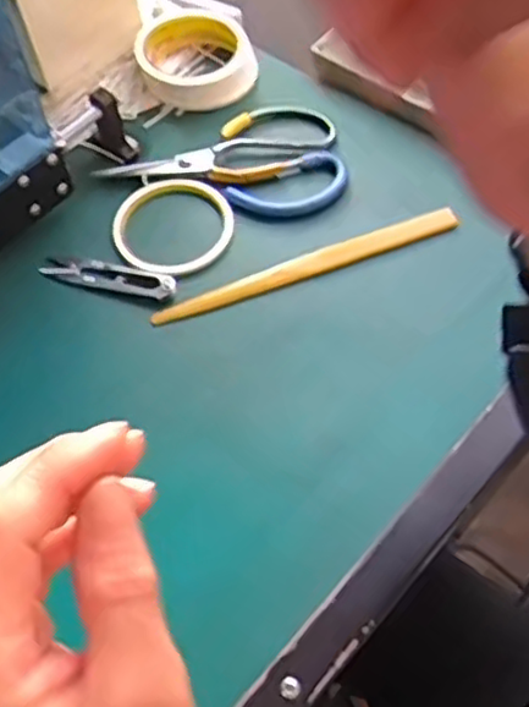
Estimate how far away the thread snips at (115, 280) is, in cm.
57.6
